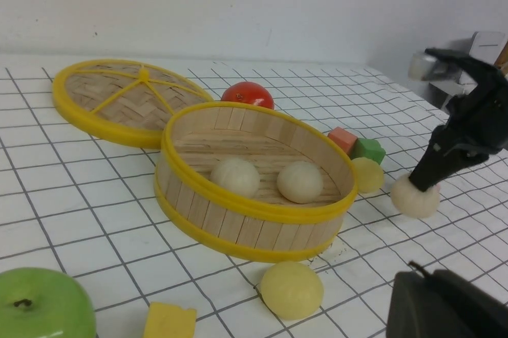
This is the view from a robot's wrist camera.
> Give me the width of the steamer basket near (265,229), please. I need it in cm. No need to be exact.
19
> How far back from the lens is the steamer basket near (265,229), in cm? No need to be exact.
43
